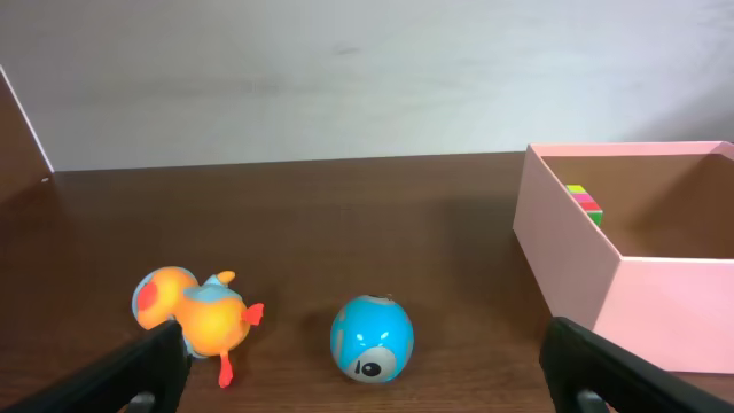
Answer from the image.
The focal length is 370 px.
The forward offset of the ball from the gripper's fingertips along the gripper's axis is 11 centimeters.
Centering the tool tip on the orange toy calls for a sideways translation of 12 centimeters left.
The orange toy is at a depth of 27 centimeters.
